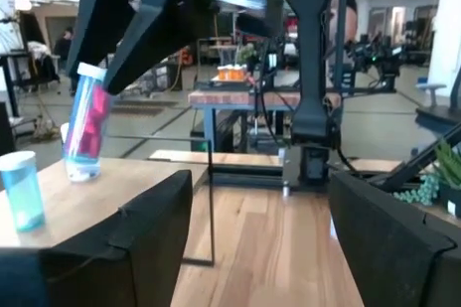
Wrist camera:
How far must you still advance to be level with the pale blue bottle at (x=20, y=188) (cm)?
13.3cm

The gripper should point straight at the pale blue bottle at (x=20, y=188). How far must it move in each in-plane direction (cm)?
left by 18.9cm, down by 7.8cm

